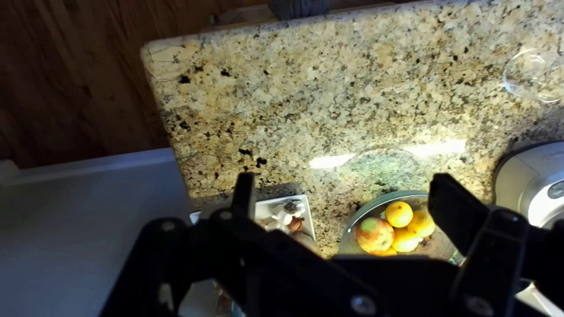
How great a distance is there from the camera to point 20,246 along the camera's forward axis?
1.216 m

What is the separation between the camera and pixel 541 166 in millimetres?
644

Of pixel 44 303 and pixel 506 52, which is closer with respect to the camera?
pixel 506 52

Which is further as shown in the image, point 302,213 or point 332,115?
point 302,213

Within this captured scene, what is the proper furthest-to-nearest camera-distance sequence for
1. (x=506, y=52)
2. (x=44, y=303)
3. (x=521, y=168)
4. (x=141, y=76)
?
(x=141, y=76) > (x=44, y=303) > (x=521, y=168) > (x=506, y=52)

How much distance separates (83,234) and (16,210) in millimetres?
507

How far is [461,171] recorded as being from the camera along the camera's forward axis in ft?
2.438

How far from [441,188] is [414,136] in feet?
1.925

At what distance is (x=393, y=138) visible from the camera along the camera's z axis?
0.697 metres

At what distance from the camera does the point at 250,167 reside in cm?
72.1

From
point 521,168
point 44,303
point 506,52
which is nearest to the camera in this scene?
point 506,52

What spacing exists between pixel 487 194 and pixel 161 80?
78.0 centimetres

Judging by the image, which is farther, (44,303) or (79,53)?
(79,53)

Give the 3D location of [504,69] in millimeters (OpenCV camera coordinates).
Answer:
(430, -176, 631)

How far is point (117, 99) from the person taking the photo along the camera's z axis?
5.297 feet

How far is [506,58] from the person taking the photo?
62.1 cm

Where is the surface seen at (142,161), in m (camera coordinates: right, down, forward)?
(-0.736, 0.011, 1.672)

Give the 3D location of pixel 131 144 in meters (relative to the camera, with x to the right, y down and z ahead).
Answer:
(-0.826, -0.079, 1.743)

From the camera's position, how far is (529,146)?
0.713 metres

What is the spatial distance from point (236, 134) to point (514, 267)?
62.2cm

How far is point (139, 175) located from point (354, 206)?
1.174 metres

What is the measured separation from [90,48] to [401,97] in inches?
57.42

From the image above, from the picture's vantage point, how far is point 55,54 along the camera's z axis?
1.499 metres
